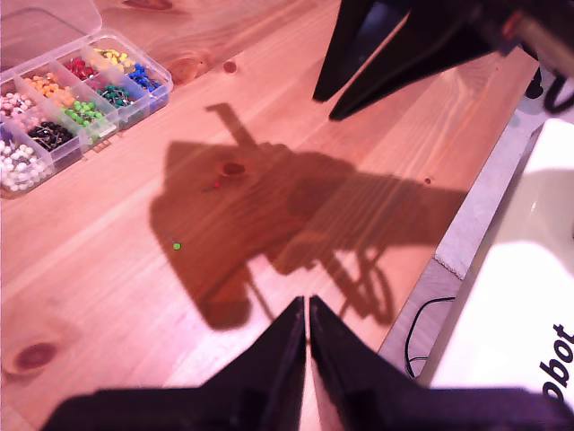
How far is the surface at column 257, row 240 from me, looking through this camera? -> Estimated at 26.3 cm.
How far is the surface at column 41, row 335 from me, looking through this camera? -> Estimated at 19.9 cm.
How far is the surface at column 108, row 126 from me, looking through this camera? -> Estimated at 25.3 cm.
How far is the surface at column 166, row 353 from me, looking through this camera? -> Estimated at 21.3 cm.
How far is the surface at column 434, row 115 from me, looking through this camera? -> Estimated at 39.1 cm.
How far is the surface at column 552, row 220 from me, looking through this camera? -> Estimated at 36.1 cm.
